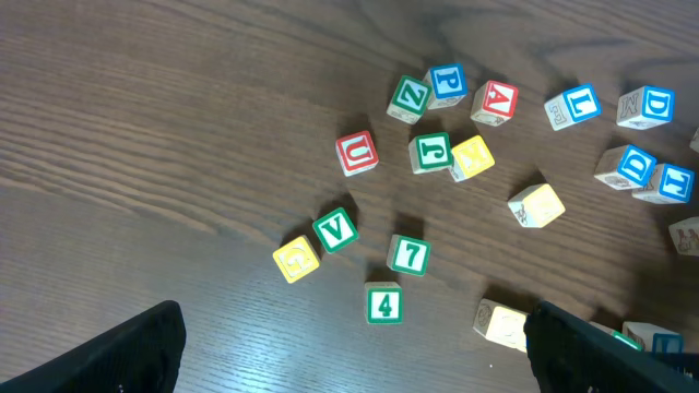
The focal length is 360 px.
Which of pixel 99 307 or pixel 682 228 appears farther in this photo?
pixel 682 228

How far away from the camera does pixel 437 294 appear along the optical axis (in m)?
0.334

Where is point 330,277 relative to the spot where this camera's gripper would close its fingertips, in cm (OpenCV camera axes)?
(-1.9, 4.2, 23.5)

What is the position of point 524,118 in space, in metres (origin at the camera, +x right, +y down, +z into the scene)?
(0.171, -0.078, 0.351)

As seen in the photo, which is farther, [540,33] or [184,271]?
[540,33]

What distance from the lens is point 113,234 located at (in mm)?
323

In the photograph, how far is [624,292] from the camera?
344 mm

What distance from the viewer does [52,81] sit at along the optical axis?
0.330 m

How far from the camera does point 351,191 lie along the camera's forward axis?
33.7 centimetres

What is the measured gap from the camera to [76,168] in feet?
1.067

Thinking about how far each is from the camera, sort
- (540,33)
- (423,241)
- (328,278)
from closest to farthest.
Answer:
1. (423,241)
2. (328,278)
3. (540,33)

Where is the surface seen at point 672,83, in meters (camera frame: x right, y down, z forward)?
(0.329, -0.116, 0.361)

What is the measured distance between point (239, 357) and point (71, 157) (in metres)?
0.242

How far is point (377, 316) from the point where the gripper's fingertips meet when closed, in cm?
21.7

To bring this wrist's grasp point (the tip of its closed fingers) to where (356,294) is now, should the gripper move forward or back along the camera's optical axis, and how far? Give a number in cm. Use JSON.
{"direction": "forward", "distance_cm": 23.5}

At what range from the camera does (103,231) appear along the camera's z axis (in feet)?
1.057

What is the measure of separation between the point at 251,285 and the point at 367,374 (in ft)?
0.442

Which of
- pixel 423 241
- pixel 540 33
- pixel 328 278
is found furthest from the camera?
pixel 540 33

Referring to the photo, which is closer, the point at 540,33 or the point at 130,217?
the point at 130,217

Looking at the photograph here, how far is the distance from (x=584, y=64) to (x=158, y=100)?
423 millimetres

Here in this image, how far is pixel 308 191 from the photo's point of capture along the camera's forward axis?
0.335 meters

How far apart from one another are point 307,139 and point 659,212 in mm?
357

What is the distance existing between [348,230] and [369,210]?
0.041m

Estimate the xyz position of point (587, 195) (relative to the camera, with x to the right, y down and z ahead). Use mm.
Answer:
(232, -1, 348)

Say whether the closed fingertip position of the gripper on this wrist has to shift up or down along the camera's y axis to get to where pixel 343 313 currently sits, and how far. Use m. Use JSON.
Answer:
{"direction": "down", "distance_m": 0.075}

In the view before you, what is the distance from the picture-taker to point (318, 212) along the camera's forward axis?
334 mm

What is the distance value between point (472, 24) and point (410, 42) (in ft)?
0.219
